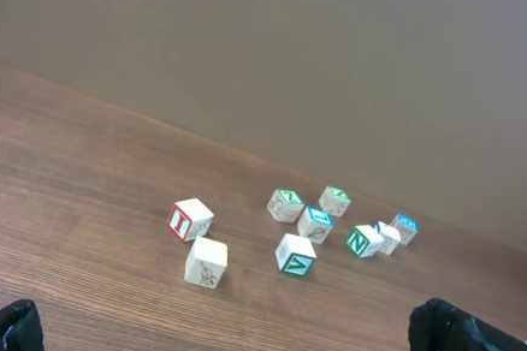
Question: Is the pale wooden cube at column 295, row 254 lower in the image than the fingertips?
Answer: No

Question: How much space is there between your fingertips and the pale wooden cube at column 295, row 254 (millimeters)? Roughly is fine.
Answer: 312 mm

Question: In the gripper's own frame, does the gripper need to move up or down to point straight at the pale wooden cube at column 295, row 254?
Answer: Down

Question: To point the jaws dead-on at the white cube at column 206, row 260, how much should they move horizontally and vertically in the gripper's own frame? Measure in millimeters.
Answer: Left: 22 mm; down: 135 mm

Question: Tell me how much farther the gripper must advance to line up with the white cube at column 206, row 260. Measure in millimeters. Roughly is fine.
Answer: 201 mm

